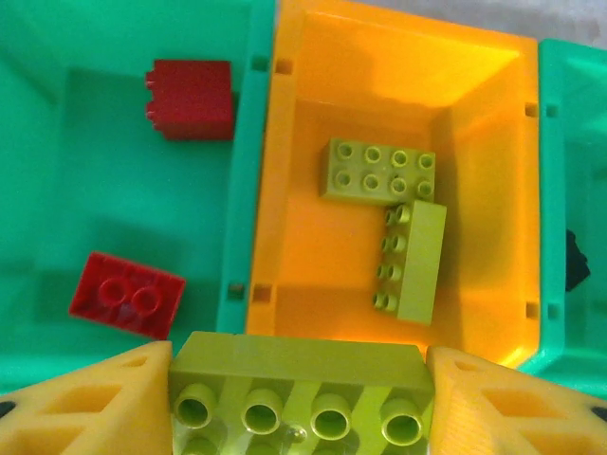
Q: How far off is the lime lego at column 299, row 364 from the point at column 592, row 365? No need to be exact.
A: It comes to 23 centimetres.
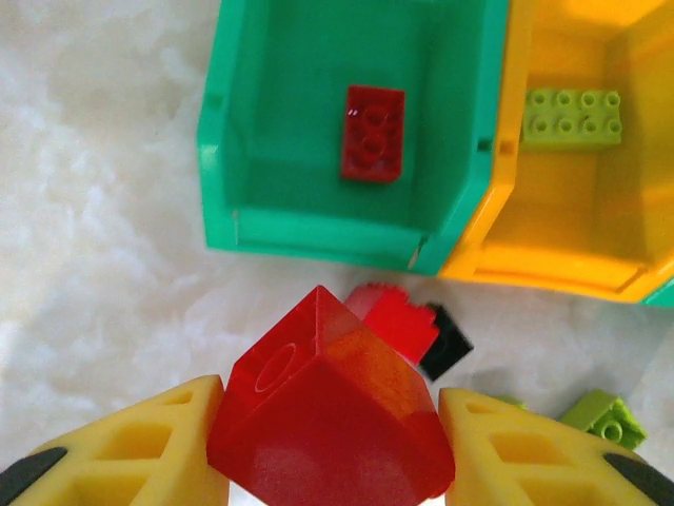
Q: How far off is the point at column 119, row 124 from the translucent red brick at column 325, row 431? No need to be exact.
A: It comes to 22 centimetres.
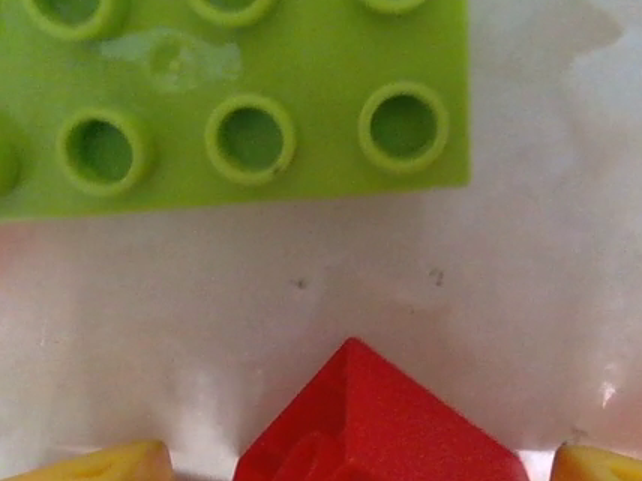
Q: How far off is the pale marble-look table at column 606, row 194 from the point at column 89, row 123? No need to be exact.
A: It comes to 7 centimetres.
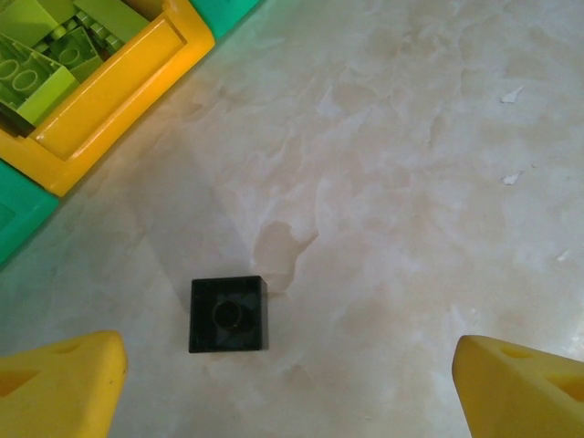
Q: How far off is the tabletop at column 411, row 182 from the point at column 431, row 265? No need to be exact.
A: It comes to 5 centimetres.
